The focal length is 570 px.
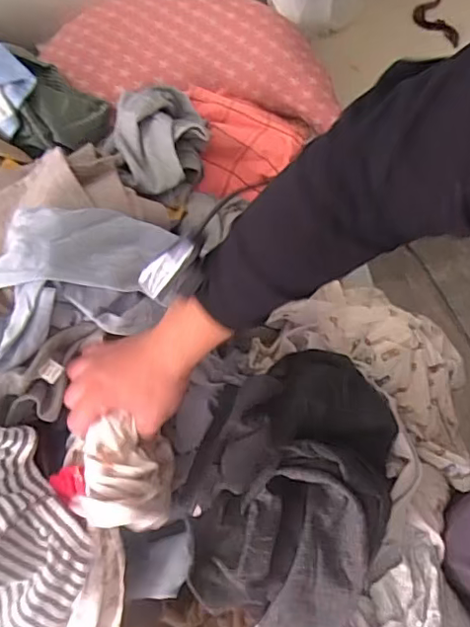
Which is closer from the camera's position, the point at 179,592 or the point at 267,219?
the point at 267,219

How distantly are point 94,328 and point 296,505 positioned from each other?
1.060 feet

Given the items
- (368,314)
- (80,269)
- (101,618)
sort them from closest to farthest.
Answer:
1. (80,269)
2. (101,618)
3. (368,314)

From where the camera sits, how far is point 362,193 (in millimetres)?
378

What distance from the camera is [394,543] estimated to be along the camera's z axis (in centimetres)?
79.0

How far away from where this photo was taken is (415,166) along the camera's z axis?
33.5 cm

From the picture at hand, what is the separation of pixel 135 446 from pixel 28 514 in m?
0.134

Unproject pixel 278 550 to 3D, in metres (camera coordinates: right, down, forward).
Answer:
(0.050, 0.271, 0.675)

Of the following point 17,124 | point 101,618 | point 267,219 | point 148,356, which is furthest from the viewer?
point 17,124

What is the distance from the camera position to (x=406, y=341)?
0.821 meters

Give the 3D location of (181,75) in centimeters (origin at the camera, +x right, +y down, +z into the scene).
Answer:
(-8.5, -37.6, 87.8)

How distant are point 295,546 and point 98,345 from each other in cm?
32.7

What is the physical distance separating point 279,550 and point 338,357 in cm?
23.9

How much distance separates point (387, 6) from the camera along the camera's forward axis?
48.86 inches

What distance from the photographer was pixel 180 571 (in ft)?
2.385

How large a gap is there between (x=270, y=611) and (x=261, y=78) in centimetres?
74.5

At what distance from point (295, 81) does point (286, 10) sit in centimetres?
11.1

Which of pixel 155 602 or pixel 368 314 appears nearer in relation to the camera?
pixel 155 602

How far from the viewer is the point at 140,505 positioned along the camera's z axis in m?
0.566

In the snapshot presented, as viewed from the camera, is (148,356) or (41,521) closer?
(148,356)

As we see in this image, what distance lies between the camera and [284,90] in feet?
2.937

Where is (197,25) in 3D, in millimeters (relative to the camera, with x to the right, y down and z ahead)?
(-59, -458, 878)

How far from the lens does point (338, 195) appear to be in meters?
0.391
